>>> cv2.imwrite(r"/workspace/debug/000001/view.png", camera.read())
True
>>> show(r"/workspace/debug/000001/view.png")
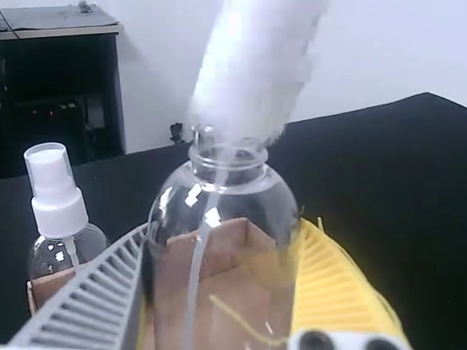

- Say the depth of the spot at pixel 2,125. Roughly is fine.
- roughly 1.43 m
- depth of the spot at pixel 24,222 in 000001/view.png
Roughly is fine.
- roughly 0.39 m
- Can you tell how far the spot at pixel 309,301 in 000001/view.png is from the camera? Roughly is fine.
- roughly 0.10 m
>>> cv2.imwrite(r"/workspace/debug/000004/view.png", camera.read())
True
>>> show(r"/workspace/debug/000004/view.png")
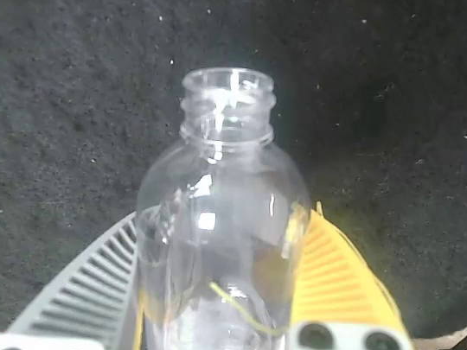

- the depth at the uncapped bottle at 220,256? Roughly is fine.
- roughly 0.10 m
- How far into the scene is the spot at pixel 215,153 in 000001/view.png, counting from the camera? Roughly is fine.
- roughly 0.09 m
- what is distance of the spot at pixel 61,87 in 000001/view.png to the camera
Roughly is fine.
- roughly 1.79 m
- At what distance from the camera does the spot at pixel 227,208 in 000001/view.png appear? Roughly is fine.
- roughly 0.10 m
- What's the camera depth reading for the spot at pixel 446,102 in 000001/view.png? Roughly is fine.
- roughly 0.78 m
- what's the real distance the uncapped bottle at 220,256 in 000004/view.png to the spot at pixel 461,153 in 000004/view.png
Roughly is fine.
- roughly 0.10 m
